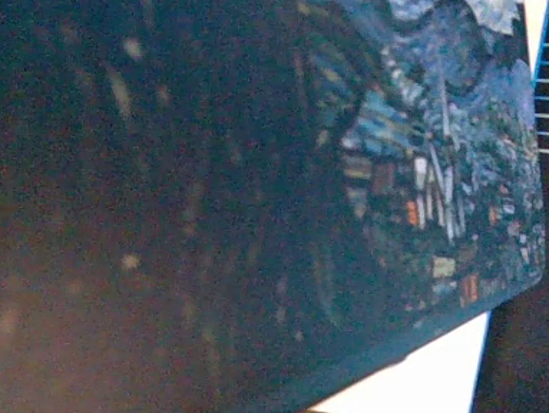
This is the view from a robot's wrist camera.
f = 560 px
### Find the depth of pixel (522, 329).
627 mm

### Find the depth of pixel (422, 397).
443 mm

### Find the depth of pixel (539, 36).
553 mm

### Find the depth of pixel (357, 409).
334 mm

